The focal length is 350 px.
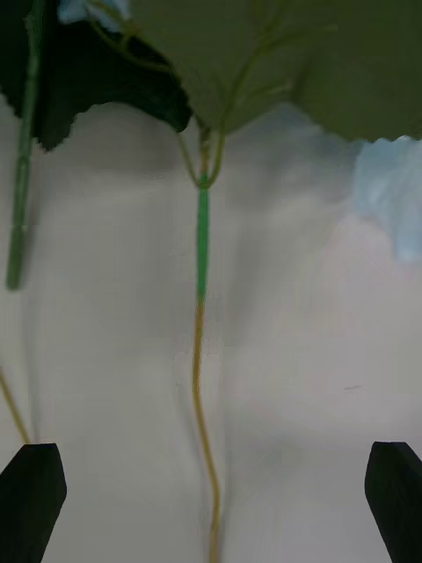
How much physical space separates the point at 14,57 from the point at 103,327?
12.6 cm

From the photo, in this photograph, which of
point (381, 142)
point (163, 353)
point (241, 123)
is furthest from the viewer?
point (163, 353)

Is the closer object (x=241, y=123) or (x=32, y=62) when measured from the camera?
(x=241, y=123)

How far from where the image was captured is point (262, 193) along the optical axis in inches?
5.74

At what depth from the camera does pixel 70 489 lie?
18.7 centimetres

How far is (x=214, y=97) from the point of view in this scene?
0.345ft

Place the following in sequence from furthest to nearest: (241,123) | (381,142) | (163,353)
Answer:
(163,353) > (381,142) > (241,123)

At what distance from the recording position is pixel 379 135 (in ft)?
0.316

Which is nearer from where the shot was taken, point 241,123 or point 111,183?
point 241,123

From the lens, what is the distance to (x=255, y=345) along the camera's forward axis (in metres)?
0.157

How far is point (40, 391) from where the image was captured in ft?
0.588

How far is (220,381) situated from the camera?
16.3 centimetres

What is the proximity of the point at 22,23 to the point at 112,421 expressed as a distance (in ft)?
0.611

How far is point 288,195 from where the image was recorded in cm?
14.4

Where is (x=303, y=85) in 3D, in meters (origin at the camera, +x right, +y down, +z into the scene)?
(0.028, -0.056, 0.098)

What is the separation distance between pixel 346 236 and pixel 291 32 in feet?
0.269

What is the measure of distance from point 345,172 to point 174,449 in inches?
5.96

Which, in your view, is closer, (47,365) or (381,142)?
(381,142)

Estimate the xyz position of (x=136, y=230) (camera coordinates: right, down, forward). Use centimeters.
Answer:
(-3.2, -2.4, 15.7)

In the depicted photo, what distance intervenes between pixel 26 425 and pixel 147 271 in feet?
0.362

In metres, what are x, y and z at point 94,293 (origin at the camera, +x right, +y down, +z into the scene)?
(-0.054, 0.005, 0.165)

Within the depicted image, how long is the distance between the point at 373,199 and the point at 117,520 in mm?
206

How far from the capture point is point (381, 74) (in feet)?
0.270
